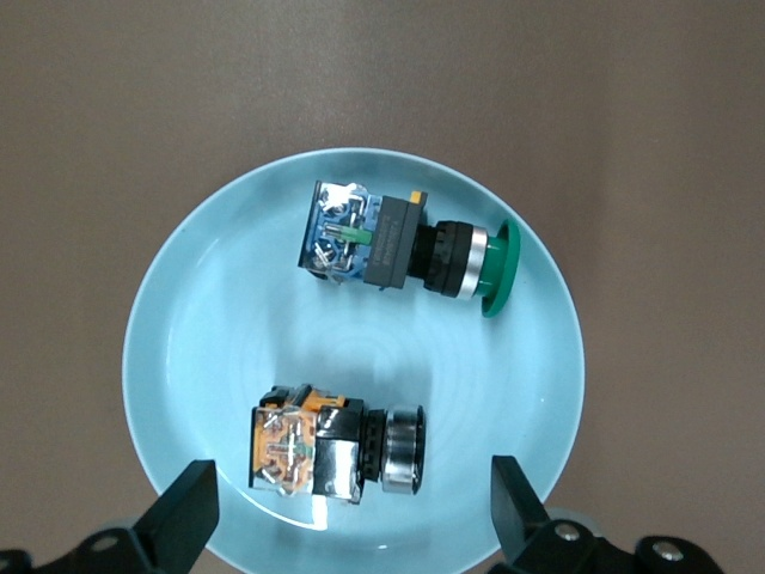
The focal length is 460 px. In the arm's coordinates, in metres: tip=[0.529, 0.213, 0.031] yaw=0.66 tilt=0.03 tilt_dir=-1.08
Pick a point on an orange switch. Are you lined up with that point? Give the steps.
Orange switch: at (335, 449)
Spot straight below the gripper: (359, 452)
Offset right in the image ≈ -0.009 m
Offset up in the image ≈ 0.002 m
Image right, in the arm's axes = (cos(yaw), sin(yaw)) = (cos(0.66), sin(0.66)) = (0.790, 0.613)
Image up, in the arm's axes = (-sin(yaw), cos(yaw)) = (-0.613, 0.790)
Move = offset right · image right + offset up · image up = -0.009 · (0.790, 0.613) + 0.002 · (-0.613, 0.790) = (-0.008, -0.004) m
Goal = tip + move = (0.529, 0.213) + (-0.008, -0.004) = (0.521, 0.209) m
Distance to move = √((-0.008)² + (-0.004)²) = 0.009 m
Lined up (within 0.02 m)? 0.009 < 0.02, so yes
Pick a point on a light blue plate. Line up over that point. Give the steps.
Light blue plate: at (167, 311)
Spot straight below the gripper: (359, 452)
Offset right in the image ≈ -0.080 m
Offset up in the image ≈ 0.052 m
Image right, in the arm's axes = (cos(yaw), sin(yaw)) = (cos(0.66), sin(0.66)) = (0.790, 0.613)
Image up, in the arm's axes = (-sin(yaw), cos(yaw)) = (-0.613, 0.790)
Move = offset right · image right + offset up · image up = -0.080 · (0.790, 0.613) + 0.052 · (-0.613, 0.790) = (-0.095, -0.008) m
Goal = tip + move = (0.529, 0.213) + (-0.095, -0.008) = (0.434, 0.205) m
Distance to move = √((-0.095)² + (-0.008)²) = 0.095 m
Lined up already (within 0.02 m)? 0.095 ≥ 0.02, so no
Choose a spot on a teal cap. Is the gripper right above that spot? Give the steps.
Teal cap: at (501, 268)
Spot straight below the gripper: (359, 452)
Offset right in the image ≈ 0.054 m
Offset up in the image ≈ 0.070 m
Image right, in the arm's axes = (cos(yaw), sin(yaw)) = (cos(0.66), sin(0.66)) = (0.790, 0.613)
Image up, in the arm's axes = (-sin(yaw), cos(yaw)) = (-0.613, 0.790)
Move = offset right · image right + offset up · image up = 0.054 · (0.790, 0.613) + 0.070 · (-0.613, 0.790) = (0.000, 0.088) m
Goal = tip + move = (0.529, 0.213) + (0.000, 0.088) = (0.529, 0.301) m
Distance to move = √(0.000² + 0.088²) = 0.088 m
Lined up (within 0.02 m)? 0.088 ≥ 0.02, so no
